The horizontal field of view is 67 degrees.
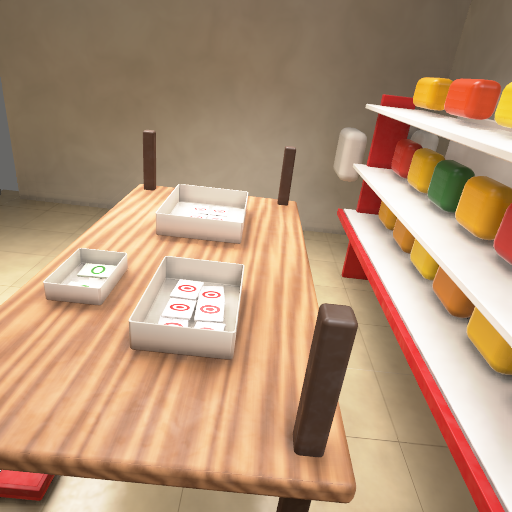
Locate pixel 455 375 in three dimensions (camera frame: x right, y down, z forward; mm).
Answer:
(681, 408, 1323)

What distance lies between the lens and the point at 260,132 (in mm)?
3559

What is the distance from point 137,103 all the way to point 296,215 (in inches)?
92.93

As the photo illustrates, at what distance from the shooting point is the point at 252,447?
0.694 meters

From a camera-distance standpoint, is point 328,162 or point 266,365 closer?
point 266,365

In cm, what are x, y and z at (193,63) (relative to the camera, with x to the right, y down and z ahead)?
(-53.7, -165.3, 333.1)

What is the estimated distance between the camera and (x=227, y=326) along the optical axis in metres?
1.003

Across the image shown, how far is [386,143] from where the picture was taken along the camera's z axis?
2647mm

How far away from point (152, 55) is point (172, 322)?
3072mm

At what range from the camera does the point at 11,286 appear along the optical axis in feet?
8.168

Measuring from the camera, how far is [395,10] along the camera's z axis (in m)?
3.123

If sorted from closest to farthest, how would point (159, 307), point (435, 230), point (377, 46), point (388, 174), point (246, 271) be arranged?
point (159, 307) → point (246, 271) → point (435, 230) → point (388, 174) → point (377, 46)

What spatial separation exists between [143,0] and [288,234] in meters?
2.702

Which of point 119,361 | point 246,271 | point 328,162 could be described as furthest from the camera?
point 328,162

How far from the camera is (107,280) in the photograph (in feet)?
3.460

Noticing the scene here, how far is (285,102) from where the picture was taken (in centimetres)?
344.3

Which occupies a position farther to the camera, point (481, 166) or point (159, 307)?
point (481, 166)

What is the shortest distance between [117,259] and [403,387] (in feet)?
5.290

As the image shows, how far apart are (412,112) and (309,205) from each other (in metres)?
1.684

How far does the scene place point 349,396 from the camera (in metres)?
1.938

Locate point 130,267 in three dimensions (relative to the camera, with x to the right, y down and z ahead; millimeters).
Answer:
(-400, 37, 1236)

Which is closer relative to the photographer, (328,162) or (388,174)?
(388,174)

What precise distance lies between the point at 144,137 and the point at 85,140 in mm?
2128
